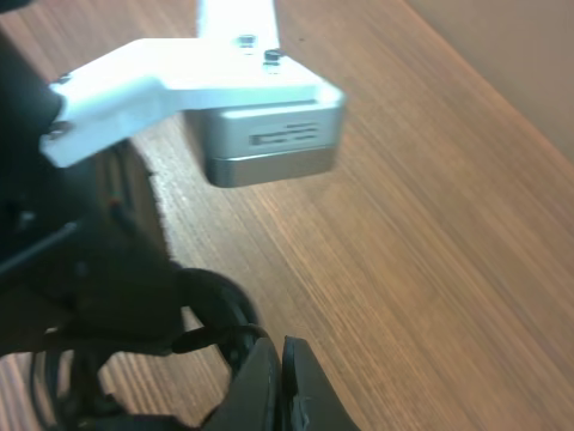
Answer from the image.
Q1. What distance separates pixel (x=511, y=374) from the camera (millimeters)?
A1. Around 310 millimeters.

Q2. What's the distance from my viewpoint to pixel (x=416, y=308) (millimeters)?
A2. Somewhere near 320 millimeters.

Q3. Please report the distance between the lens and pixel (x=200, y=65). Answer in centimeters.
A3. 10.1 centimeters, roughly.

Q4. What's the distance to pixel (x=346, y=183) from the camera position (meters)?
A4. Roughly 0.367 meters.

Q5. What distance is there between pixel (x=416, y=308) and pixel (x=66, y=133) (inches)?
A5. 11.6 inches

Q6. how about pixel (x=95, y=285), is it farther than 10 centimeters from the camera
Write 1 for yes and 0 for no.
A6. 0

